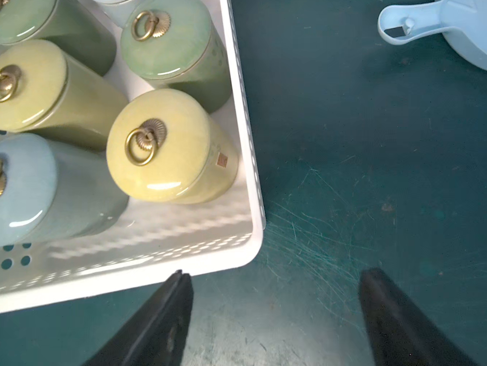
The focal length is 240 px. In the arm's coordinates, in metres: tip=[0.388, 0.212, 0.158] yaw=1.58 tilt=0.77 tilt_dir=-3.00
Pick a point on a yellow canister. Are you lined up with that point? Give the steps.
Yellow canister: at (159, 147)
Where the gripper would land if it went straight down: (289, 257)
Offset right in the image ≈ -0.087 m
Offset up in the image ≈ 0.075 m
Image right, in the arm's axes = (cos(yaw), sin(yaw)) = (cos(1.58), sin(1.58)) = (-0.009, 1.000)
Image up, in the arm's axes = (-sin(yaw), cos(yaw)) = (-1.000, -0.009)
Move = offset right × image right + offset up × image up = -0.087 × (-0.009, 1.000) + 0.075 × (-1.000, -0.009) = (-0.074, -0.088) m
New position = tip + move = (0.388, 0.212) + (-0.074, -0.088) = (0.314, 0.124) m
Length of the move = √((-0.074)² + (-0.088)²) = 0.115 m
Lined up (within 0.02 m)? 0.115 ≥ 0.02, so no
